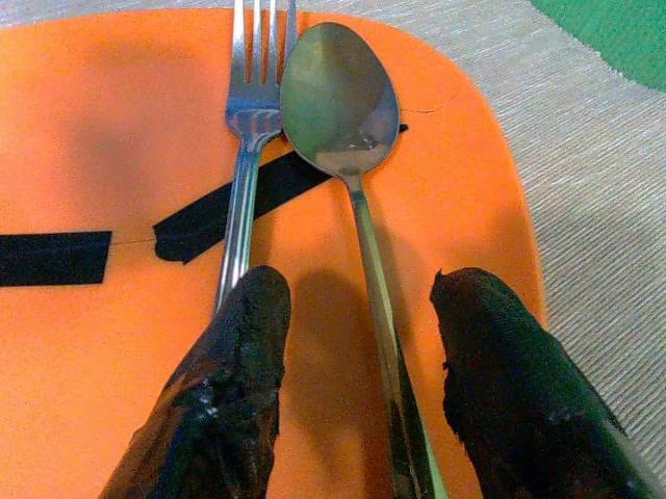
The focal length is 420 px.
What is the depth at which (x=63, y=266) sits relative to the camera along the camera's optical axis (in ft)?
0.410

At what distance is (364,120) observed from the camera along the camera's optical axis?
14.3 centimetres

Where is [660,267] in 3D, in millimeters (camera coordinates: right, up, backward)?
(112, -7, -144)

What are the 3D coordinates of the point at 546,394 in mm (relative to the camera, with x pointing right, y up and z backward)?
(31, -21, -61)

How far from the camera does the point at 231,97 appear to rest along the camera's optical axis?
0.492 ft

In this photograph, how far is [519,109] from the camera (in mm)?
175

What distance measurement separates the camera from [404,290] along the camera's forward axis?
125 millimetres

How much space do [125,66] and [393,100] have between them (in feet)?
0.331

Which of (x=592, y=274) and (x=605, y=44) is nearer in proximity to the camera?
(x=592, y=274)

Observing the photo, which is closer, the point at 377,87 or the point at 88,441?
the point at 88,441

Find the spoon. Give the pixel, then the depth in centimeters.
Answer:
(343,105), 14.3 centimeters

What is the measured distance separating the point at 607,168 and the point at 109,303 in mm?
181

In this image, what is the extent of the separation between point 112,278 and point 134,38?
96 mm

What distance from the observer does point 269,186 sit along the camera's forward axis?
14.0cm

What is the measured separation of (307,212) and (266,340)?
0.226 ft

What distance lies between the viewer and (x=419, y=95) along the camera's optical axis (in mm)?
157

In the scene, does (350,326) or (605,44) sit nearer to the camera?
(350,326)

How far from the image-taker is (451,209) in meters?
0.139
